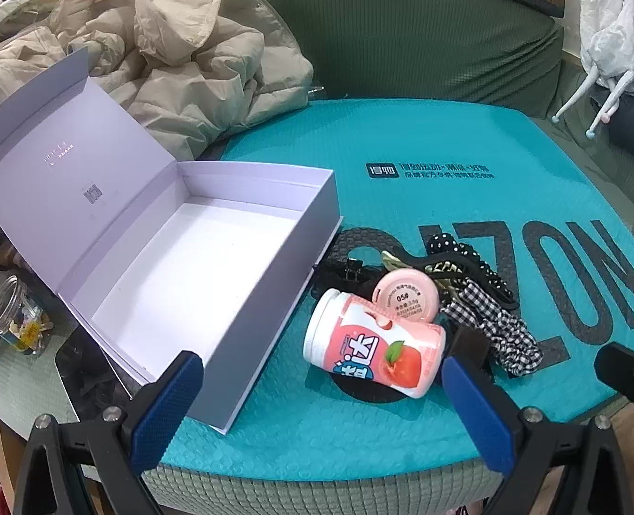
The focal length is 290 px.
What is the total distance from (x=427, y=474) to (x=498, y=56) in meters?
0.814

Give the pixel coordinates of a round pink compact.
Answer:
(408, 297)

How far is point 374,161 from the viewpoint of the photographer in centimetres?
37.7

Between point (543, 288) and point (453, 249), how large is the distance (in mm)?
111

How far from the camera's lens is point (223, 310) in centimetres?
23.7

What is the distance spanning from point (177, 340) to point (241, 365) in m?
0.084

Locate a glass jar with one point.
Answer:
[14,313]

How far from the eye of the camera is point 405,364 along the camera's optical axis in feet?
0.503

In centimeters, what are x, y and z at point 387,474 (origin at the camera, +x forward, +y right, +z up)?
(14.1, 4.4, -13.7)

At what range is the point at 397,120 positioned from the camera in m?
0.470

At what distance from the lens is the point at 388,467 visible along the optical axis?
0.144 metres

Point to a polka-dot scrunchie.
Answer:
[468,252]

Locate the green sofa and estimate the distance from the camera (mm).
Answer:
[426,37], 471 mm

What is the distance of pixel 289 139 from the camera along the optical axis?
1.472ft

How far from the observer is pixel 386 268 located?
0.232 metres

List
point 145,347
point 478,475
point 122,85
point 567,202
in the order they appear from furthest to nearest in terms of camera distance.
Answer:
1. point 122,85
2. point 567,202
3. point 145,347
4. point 478,475

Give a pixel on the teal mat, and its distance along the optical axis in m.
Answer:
[426,154], 0.386 m

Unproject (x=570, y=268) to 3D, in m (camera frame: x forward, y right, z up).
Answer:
(0.228, 0.281, -0.010)

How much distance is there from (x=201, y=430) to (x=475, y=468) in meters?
0.204

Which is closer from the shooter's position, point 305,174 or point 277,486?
point 277,486

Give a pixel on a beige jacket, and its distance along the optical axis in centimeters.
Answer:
[145,60], 35.3 centimeters

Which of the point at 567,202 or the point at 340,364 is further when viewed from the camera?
the point at 567,202

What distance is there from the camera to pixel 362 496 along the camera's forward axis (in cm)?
14.8
